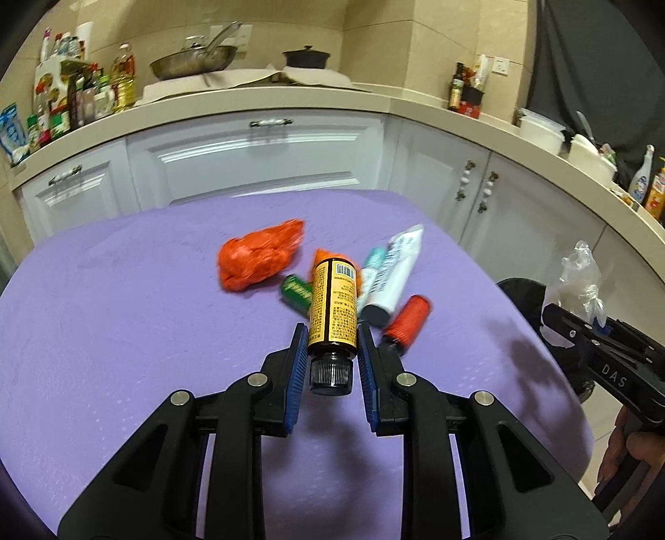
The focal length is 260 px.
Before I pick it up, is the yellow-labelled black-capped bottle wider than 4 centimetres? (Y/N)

N

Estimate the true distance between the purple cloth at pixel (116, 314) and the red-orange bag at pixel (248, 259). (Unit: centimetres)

approximately 15.3 centimetres

